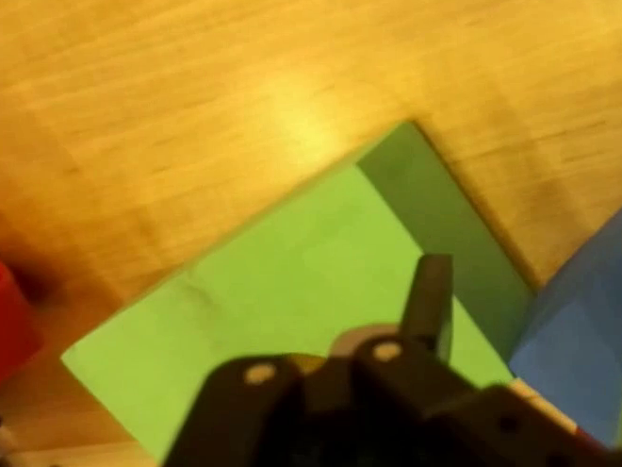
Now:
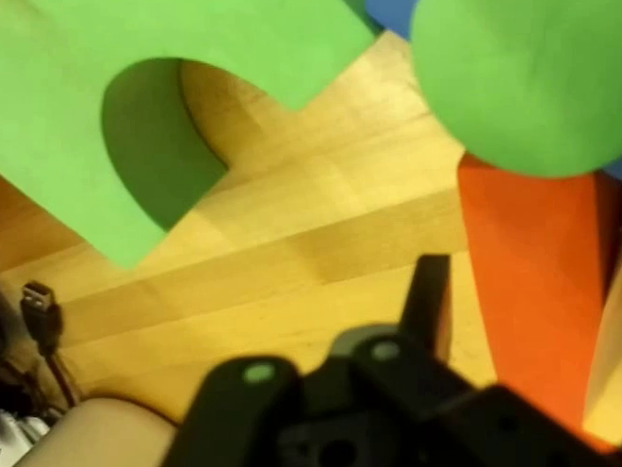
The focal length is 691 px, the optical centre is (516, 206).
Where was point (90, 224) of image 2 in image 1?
hidden
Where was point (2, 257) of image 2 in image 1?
[31, 439]
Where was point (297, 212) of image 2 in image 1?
hidden
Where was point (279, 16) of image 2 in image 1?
hidden
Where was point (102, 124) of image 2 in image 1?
hidden
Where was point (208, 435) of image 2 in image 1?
on the gripper
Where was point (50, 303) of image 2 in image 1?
out of view
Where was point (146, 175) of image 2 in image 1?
hidden
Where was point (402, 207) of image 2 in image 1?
hidden
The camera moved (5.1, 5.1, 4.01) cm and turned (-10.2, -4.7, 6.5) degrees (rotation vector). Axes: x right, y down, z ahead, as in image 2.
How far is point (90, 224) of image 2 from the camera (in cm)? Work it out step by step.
Match in image 1: hidden, so can't triangulate
Depth by eye ≈ 23.4 cm
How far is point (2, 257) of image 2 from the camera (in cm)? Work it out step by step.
Match in image 1: (31, 439)
Lens distortion: small
Corrected for the turn = (31, 439) rotated by (10.2, 4.7, -6.5) degrees = (151, 345)
Parallax in x = 151 - 2 = 149 px
Pixels from centre = 151 - 516 = -365 px
Depth = (focal length × move right - pixels from centre × move ahead) / parallax = (691 × 5.1 - (-365) × 4.01) / 149 = (3524.1 - (-1463.65)) / 149 = 4987.75 / 149 = 33.5 cm
